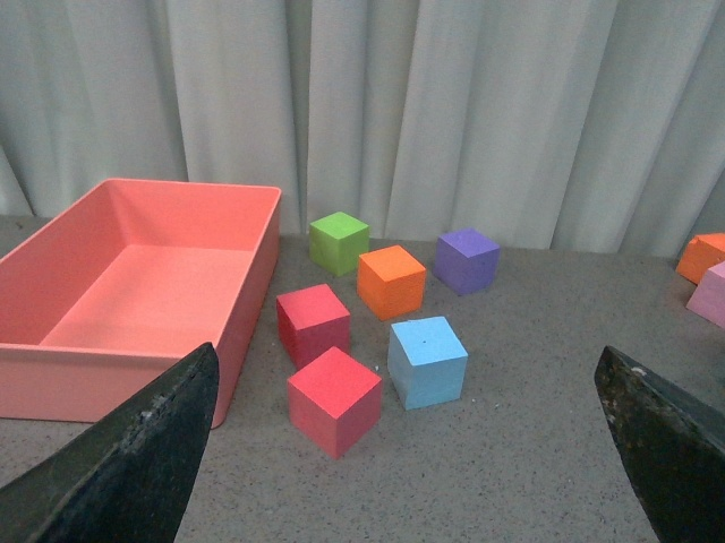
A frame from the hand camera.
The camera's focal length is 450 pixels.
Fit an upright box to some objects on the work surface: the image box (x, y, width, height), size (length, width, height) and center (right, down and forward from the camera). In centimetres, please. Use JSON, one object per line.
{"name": "pink cube", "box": [288, 347, 94, 112], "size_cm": [6.2, 5.8, 5.9], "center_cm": [-2.4, 12.1, 39.8]}
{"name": "light blue cube", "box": [387, 317, 81, 93], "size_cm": [6.0, 5.8, 6.4], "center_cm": [5.9, 9.4, 44.4]}

